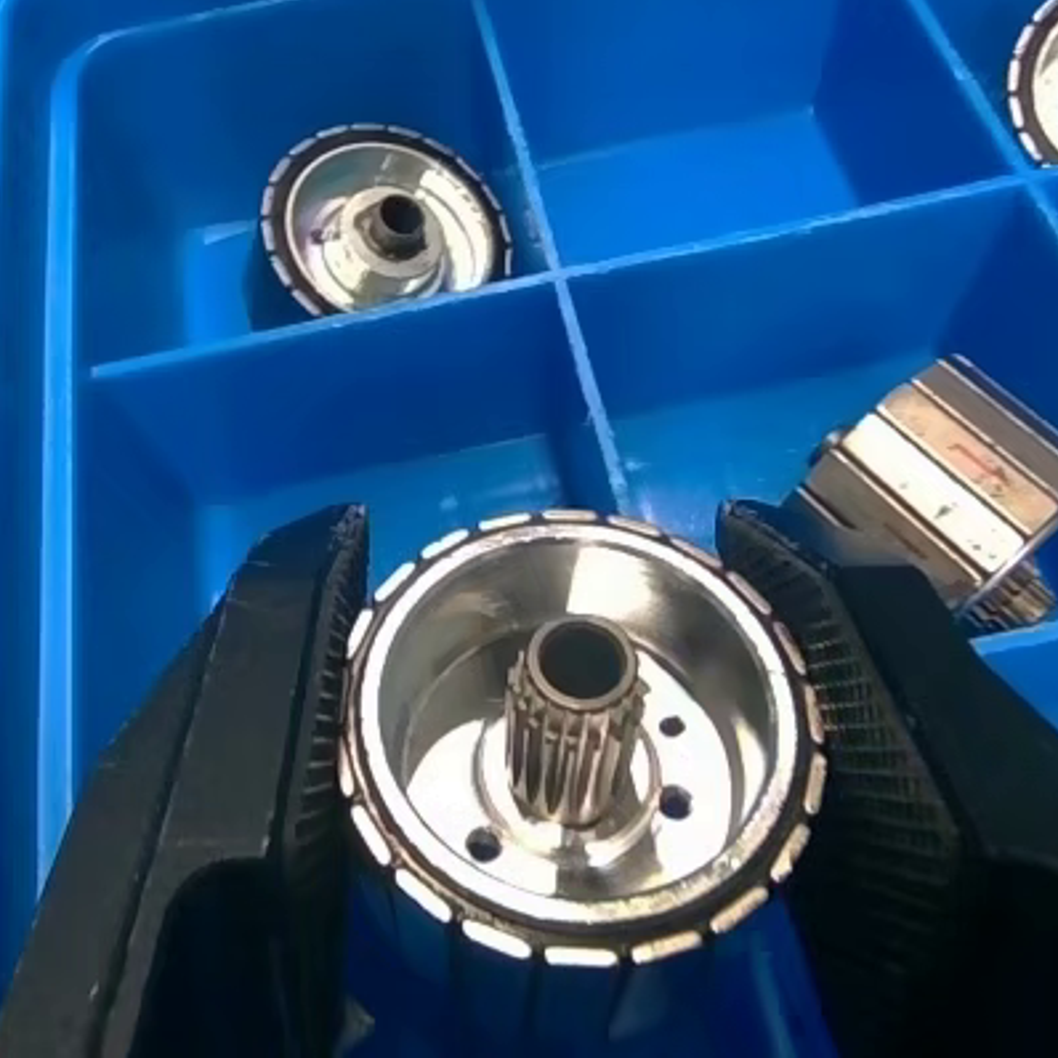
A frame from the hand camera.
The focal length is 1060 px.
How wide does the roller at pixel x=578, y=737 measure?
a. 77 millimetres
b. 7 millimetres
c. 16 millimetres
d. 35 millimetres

d

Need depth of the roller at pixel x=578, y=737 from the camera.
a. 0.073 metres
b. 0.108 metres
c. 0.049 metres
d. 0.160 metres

a

